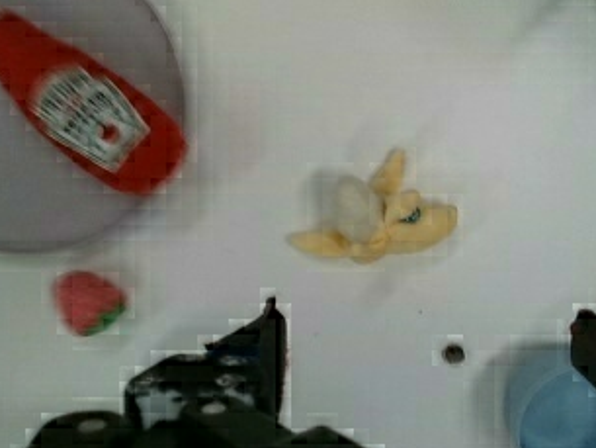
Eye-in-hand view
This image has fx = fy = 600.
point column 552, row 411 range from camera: 18.5 inches
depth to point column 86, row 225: 17.9 inches
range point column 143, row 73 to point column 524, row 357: 14.2 inches
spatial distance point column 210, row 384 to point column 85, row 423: 0.9 inches
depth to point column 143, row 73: 17.5 inches
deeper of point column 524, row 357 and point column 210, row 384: point column 524, row 357
